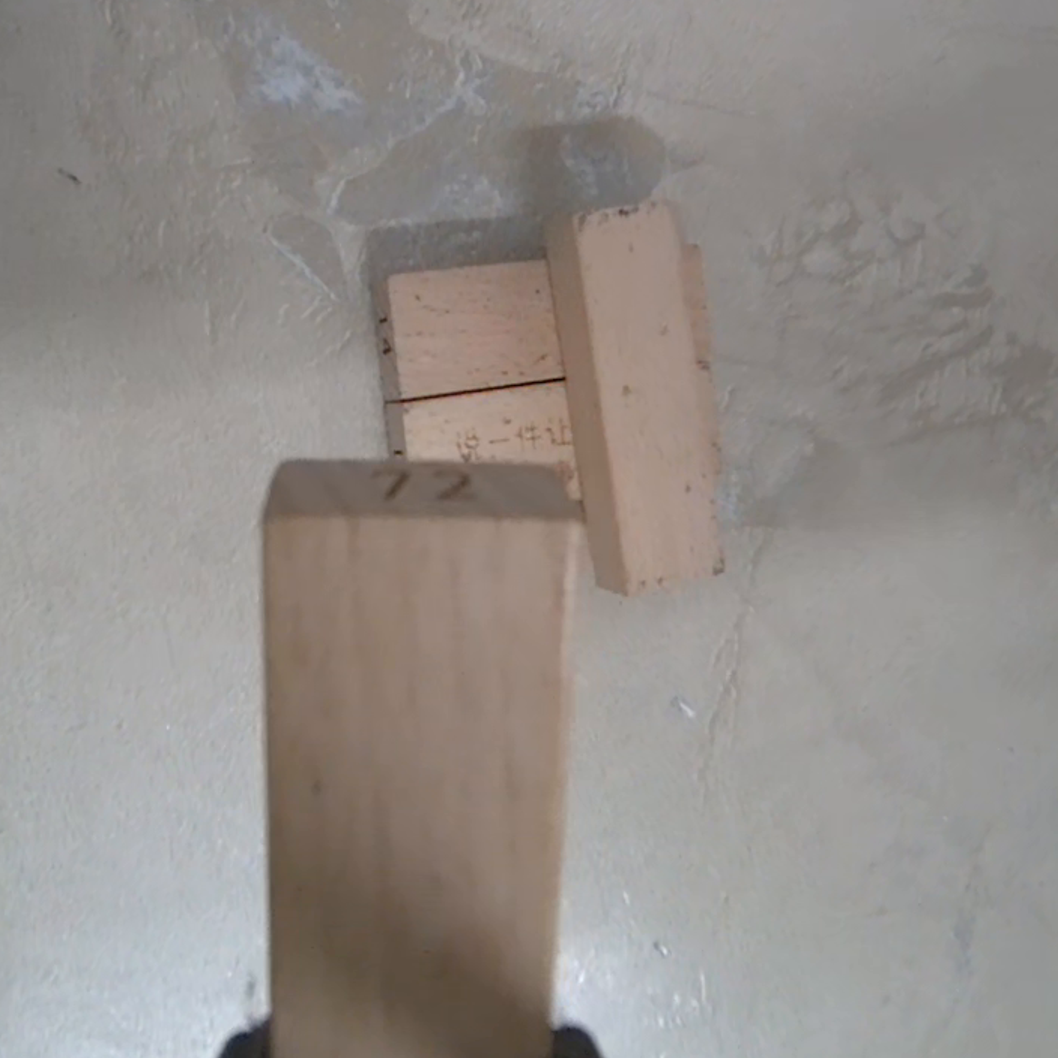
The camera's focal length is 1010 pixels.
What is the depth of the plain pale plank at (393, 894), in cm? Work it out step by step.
Physical size ≈ 2.3 cm
Edge pixels: (269, 894), (556, 894)
Size in pixels = 556 - 269 = 287 px
Depth = focal length * physical size / size in pixels = 1010 * 2.3 / 287 = 8.1 cm
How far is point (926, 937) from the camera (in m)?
0.26
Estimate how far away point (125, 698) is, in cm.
20.7
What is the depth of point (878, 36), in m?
0.27
